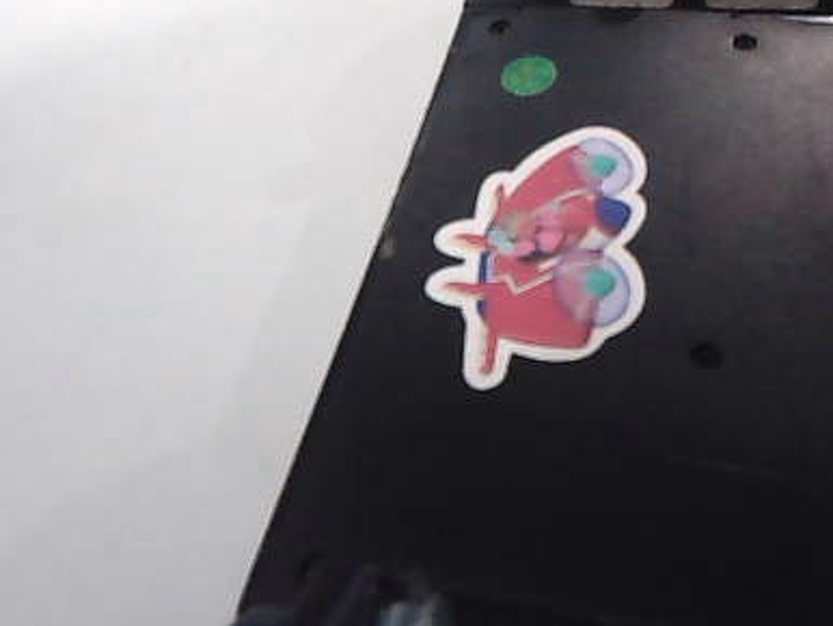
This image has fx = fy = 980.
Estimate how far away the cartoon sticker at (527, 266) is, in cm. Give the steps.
Real span ≈ 3.5 cm
Endpoints: (446, 303), (645, 214)
Span in the image = √((645 - 446)² + (303 - 214)²) = 218 px
Depth = focal length × real span / span in the image = 980 × 3.5 / 218 = 15.7 cm
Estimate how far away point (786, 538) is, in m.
0.121
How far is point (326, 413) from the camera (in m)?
0.138
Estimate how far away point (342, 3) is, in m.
0.234
